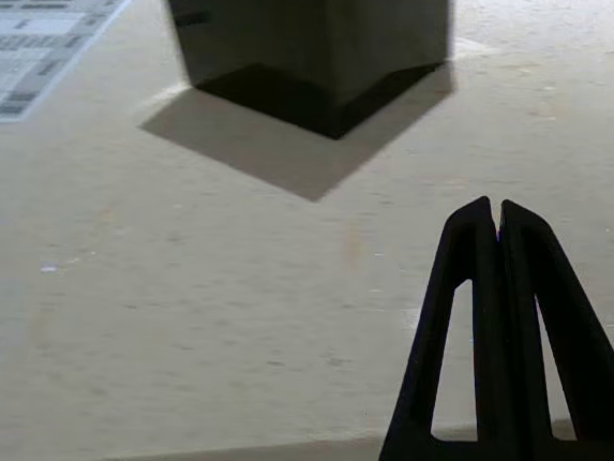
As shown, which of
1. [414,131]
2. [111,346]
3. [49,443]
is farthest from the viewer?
[414,131]

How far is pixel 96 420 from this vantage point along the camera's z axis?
0.971 ft

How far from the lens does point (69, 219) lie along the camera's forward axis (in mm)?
405

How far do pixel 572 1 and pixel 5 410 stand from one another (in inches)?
19.91

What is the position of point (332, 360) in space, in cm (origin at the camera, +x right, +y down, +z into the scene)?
(1.1, 5.6, 30.1)

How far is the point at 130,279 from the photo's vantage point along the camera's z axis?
0.361 metres

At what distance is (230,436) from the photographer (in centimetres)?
28.0

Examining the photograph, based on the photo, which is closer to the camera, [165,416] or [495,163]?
[165,416]

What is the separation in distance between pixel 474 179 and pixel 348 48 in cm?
10.3

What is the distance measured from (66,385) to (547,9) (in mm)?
455

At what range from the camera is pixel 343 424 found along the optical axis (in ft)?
0.902

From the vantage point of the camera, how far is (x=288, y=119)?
0.456 metres

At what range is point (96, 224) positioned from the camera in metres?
0.399

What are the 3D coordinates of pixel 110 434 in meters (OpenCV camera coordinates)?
(-0.076, 0.081, 0.289)

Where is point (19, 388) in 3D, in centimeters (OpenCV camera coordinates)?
(-11.8, 6.7, 31.6)

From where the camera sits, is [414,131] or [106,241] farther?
[414,131]

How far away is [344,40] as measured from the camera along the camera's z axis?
0.401 meters

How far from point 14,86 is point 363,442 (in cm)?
39.2

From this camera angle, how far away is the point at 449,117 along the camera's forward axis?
44.3 centimetres

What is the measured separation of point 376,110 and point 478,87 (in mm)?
75

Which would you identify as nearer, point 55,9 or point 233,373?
point 233,373

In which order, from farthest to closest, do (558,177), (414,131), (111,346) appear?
(414,131) → (558,177) → (111,346)

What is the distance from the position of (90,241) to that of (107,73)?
0.194 metres
